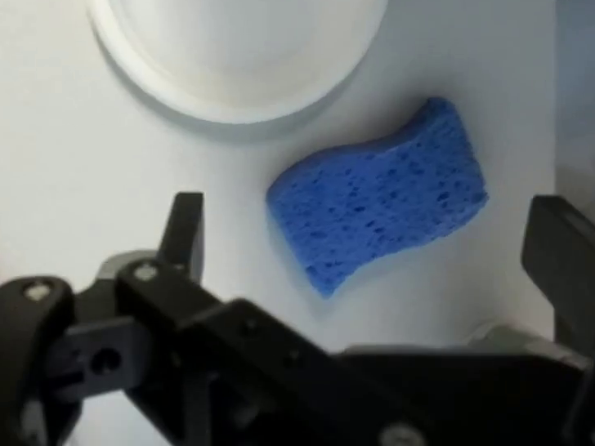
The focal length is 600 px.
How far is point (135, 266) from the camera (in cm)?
11.6
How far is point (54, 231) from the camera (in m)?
0.302
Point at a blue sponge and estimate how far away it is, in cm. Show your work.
Location: (378, 195)
Opposite edges: (288, 242), (471, 147)
Size in the image = √((471 - 288)² + (242 - 147)²) = 206 px
Actual size ≈ 11.2 cm
Distance = focal length × actual size / size in the image = 600 × 11.2 / 206 = 32.6 cm
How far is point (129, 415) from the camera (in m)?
0.338
